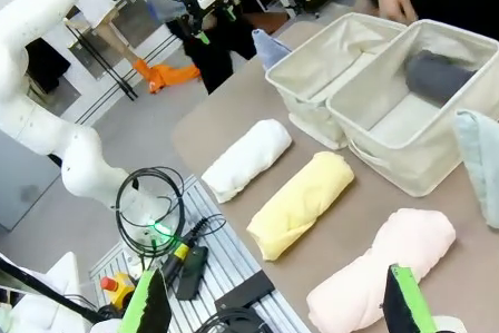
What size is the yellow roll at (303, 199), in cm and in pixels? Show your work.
Physical size ≈ 21.4 cm
Endpoints: (258, 245), (343, 160)
Size in pixels = √((343 − 258)² + (245 − 160)²) = 120 px
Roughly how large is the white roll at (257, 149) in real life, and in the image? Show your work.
Physical size ≈ 20.9 cm
Endpoints: (211, 191), (283, 127)
Size in pixels = √((283 − 211)² + (191 − 127)²) = 96 px
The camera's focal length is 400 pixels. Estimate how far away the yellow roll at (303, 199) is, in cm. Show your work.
Distance from the camera = focal length × physical size ÷ size in pixels = 400 × 21.4 ÷ 120 = 71.3 cm
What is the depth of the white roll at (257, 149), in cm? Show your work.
Distance from the camera = focal length × physical size ÷ size in pixels = 400 × 20.9 ÷ 96 = 87.1 cm
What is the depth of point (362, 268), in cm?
54.9
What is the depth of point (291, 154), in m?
0.902
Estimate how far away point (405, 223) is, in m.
0.564
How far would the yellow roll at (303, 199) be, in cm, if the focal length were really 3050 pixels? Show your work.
Distance from the camera = focal length × physical size ÷ size in pixels = 3050 × 21.4 ÷ 120 = 543.9 cm
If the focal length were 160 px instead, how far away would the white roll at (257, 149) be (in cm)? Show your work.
Distance from the camera = focal length × physical size ÷ size in pixels = 160 × 20.9 ÷ 96 = 34.8 cm
